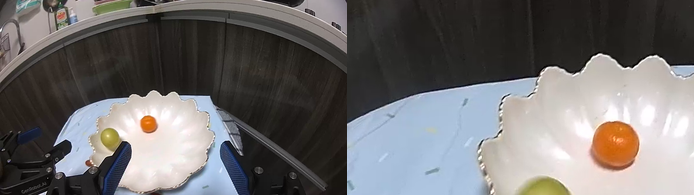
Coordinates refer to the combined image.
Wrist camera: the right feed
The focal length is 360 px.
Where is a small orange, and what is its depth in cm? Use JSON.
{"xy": [616, 143], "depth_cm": 32.1}
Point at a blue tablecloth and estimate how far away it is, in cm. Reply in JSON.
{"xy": [370, 183], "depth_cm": 35.4}
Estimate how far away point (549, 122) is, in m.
0.354
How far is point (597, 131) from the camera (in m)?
0.334
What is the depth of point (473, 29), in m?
0.617
